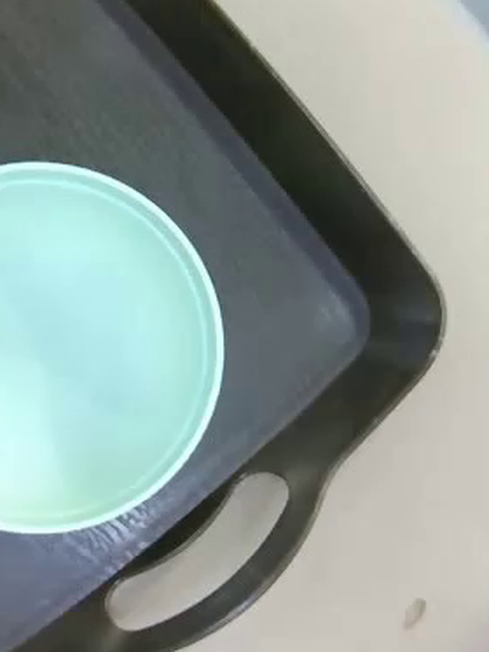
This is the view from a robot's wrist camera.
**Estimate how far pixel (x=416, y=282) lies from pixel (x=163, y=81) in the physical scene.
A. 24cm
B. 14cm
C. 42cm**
B.

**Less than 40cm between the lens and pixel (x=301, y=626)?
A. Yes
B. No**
A.

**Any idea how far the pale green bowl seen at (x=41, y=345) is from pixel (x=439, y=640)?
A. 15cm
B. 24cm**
B.

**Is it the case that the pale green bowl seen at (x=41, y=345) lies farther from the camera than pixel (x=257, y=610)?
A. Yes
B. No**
B.

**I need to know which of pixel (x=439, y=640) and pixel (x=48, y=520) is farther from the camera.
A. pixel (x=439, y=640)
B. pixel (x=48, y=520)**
A.

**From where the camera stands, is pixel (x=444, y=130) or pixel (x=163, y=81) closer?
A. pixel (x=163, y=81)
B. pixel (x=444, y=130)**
A.

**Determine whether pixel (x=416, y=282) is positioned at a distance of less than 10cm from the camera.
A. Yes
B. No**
B.

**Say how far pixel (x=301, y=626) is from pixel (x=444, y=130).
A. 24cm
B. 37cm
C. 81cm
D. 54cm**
A.

